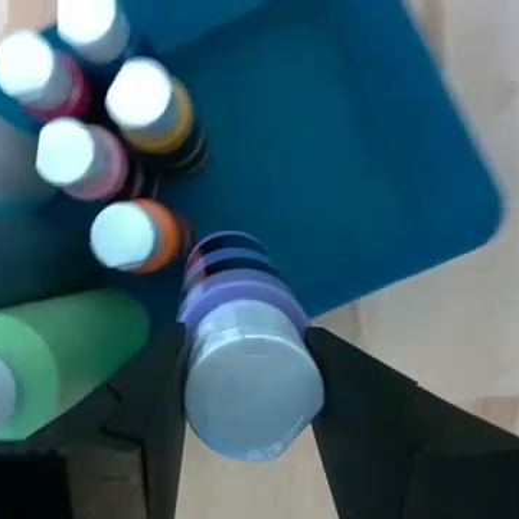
Q1. To be at the grey-white cap at 254,384, must the tray at 348,175 go farther from the camera or closer to it? Return JSON.
A1. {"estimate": "closer"}

Q2. Horizontal direction for moving the grey-white cap at 254,384 to the ribbed white cap at 123,229? (left/right)
Return JSON.
A2. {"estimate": "left"}

Q3. Picture the camera frozen in place: which way must the tray at 348,175 move to reach the horizontal centre of the image? Return JSON.
A3. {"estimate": "left"}

Q4. If the grey-white cap at 254,384 were slid to the tray at 348,175, which way would it move in the image, down or up? Return JSON.
A4. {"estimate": "up"}

Q5. Looking at the picture, is the grey-white cap at 254,384 down or up from the ribbed white cap at 123,229? Just say which. Return JSON.
A5. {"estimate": "down"}

